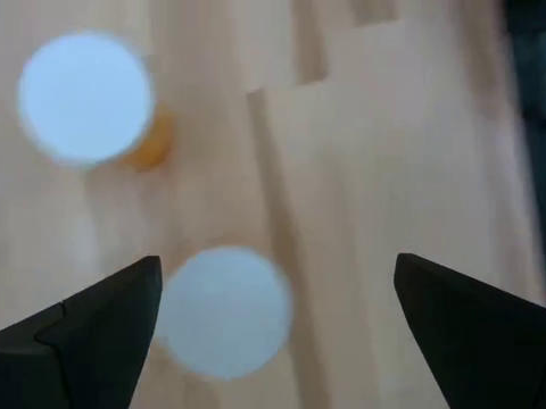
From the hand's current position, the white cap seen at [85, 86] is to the left.
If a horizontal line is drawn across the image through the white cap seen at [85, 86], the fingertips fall below it.
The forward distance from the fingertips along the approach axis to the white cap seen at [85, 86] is 3.6 centimeters.
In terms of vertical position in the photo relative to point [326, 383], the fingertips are further up.
